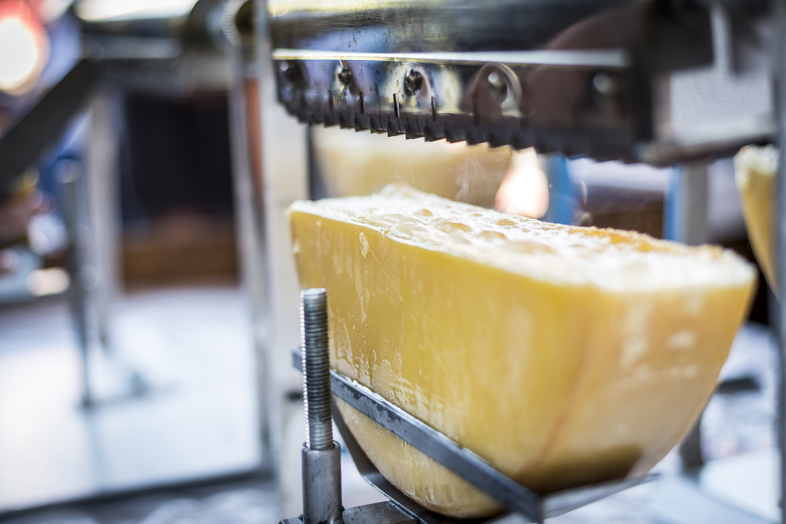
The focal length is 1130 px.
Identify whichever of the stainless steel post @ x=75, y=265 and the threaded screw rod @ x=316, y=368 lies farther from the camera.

the stainless steel post

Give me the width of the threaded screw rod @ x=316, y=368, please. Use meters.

0.012 meters

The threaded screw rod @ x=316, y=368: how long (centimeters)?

7.8 centimeters

